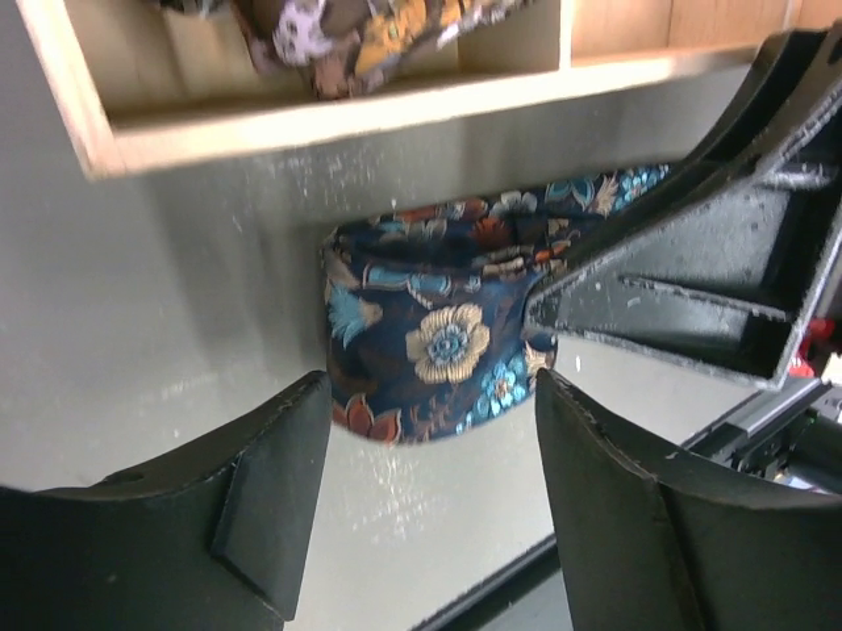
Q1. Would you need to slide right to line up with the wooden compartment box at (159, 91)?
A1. nope

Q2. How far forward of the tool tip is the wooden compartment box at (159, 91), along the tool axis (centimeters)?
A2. Along the tool axis, the wooden compartment box at (159, 91) sits beyond the tool tip by 4.2 centimeters.

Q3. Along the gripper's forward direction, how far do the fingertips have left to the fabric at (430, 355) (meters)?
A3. The along-axis distance from the fingertips to the fabric at (430, 355) works out to 0.013 meters.

